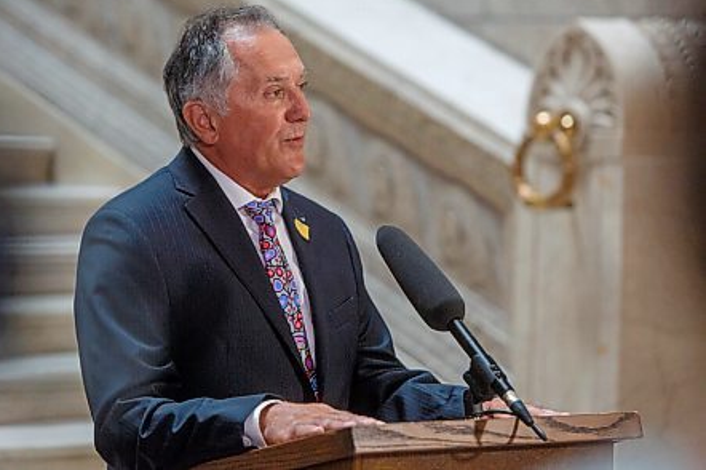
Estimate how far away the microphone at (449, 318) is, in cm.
625.0
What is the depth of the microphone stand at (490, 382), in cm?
612.9
